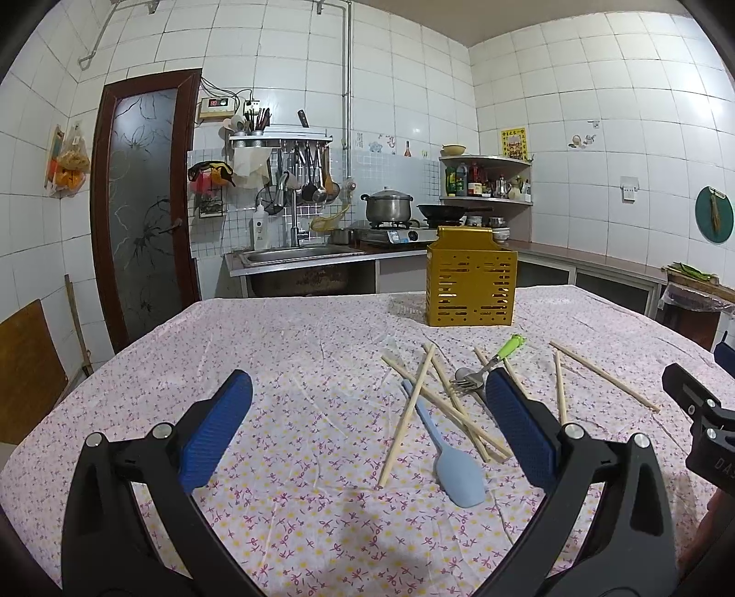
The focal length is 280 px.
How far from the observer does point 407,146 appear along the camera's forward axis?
72.55 inches

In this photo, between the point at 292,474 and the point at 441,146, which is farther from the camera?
the point at 441,146

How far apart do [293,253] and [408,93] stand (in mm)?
1504

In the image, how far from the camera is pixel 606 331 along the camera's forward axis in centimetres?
37.6

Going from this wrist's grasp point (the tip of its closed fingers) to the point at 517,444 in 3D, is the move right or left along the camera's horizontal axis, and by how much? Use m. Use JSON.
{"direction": "right", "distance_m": 0.050}

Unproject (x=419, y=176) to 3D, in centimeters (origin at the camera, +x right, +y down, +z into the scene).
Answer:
(38.3, -85.8, 195.0)

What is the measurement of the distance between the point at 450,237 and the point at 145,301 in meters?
1.597

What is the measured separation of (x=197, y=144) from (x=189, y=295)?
844 mm

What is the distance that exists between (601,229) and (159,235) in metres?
2.745

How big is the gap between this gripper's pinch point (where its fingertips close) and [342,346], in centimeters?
27.4

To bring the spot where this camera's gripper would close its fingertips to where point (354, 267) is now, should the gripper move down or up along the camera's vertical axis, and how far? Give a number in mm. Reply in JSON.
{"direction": "up", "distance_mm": 153}

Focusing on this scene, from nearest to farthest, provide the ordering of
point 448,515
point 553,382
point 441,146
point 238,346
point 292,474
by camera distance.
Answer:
point 448,515
point 292,474
point 553,382
point 238,346
point 441,146

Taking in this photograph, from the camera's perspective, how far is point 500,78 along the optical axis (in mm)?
1759

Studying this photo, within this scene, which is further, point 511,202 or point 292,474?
point 511,202

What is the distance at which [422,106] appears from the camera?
181.8 centimetres

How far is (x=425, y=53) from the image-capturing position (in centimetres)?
171.0

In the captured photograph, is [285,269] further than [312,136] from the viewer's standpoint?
No

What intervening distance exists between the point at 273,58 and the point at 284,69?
0.370 ft

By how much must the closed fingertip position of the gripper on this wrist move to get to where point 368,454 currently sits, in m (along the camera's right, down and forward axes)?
(0.001, 0.097, 0.073)

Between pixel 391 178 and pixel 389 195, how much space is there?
0.510 meters

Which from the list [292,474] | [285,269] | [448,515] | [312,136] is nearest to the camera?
[448,515]

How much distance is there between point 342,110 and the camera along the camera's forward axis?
60.74 inches

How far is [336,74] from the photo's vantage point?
1447 millimetres

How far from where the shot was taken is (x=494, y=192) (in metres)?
1.900

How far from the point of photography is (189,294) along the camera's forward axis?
1.367m

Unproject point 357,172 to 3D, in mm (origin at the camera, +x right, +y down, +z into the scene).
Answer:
(-63, -761, 1698)

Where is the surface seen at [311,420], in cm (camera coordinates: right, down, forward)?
(-5.3, 12.2, 24.7)
